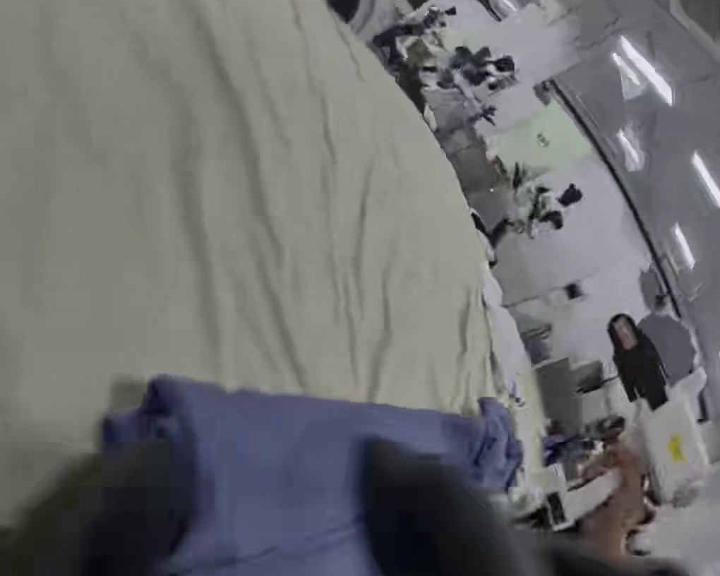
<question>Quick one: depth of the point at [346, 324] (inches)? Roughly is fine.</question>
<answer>13 in</answer>
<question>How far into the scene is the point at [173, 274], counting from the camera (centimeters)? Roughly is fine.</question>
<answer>18 cm</answer>
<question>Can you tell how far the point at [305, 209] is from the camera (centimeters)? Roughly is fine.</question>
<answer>32 cm</answer>
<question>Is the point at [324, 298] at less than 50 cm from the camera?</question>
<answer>Yes</answer>
